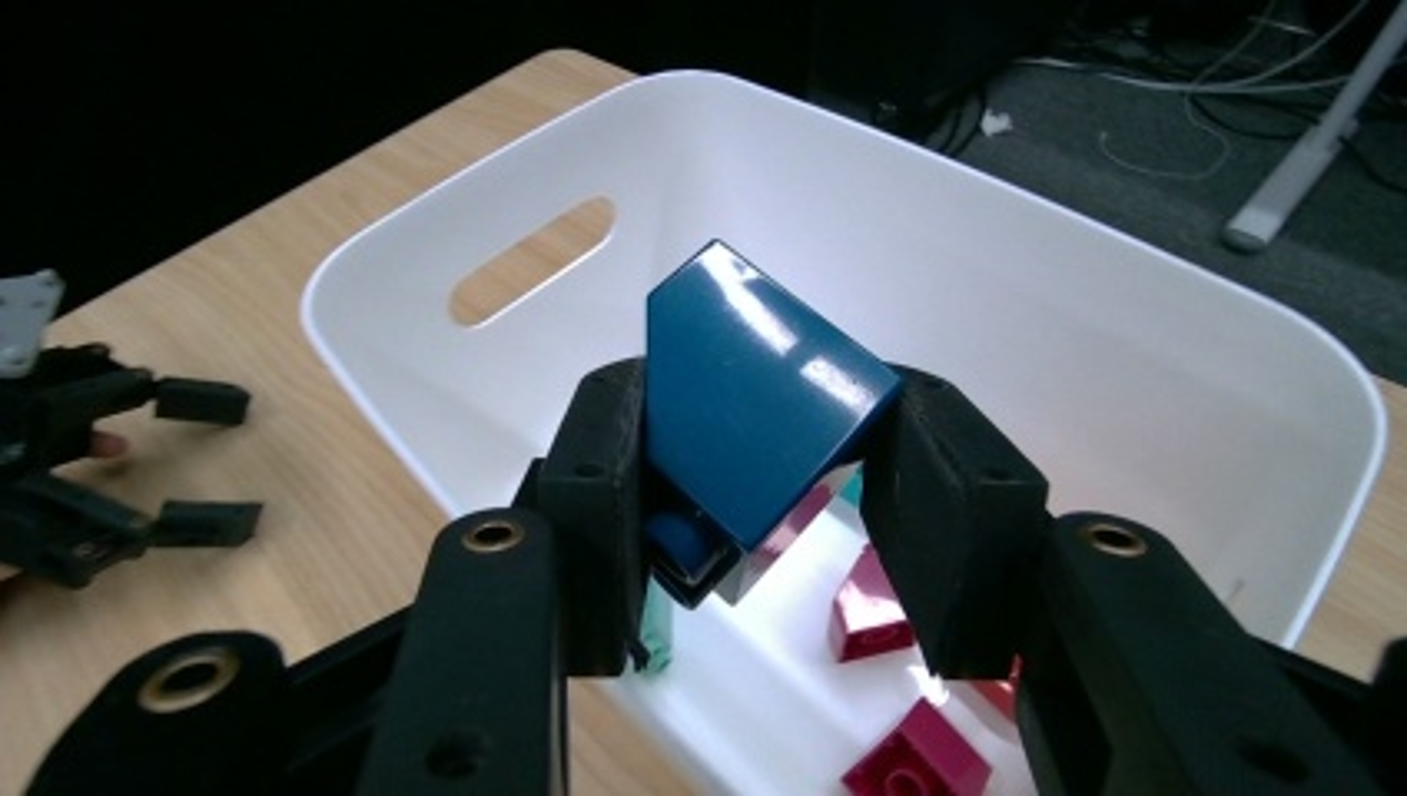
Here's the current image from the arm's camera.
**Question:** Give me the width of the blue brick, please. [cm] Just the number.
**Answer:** 3.4

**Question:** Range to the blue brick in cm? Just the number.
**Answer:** 9.4

